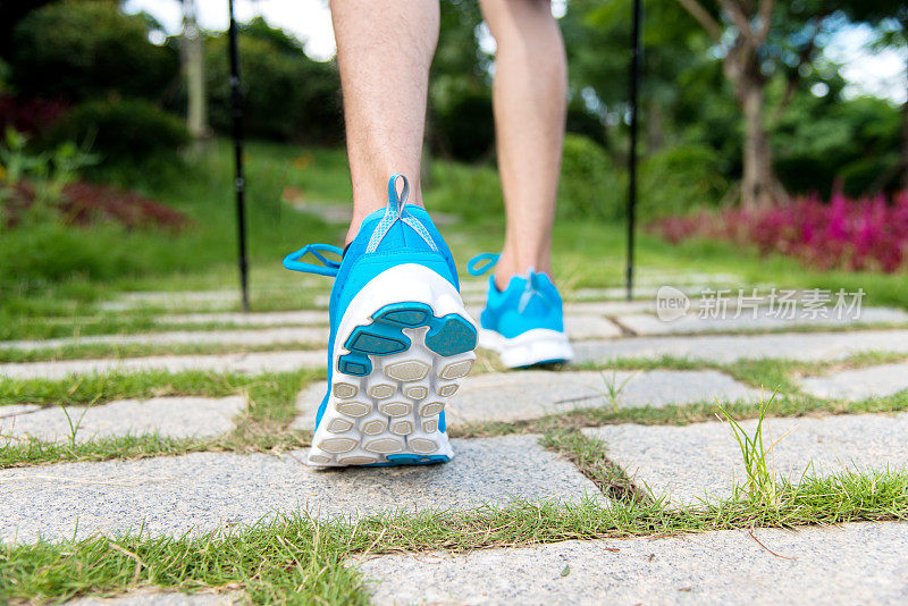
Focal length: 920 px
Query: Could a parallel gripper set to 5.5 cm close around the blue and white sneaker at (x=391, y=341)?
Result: No
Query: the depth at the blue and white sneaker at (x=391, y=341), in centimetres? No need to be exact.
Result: 56
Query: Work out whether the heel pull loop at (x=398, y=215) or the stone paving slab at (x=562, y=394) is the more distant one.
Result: stone paving slab
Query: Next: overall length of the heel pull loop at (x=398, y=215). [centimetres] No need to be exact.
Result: 6
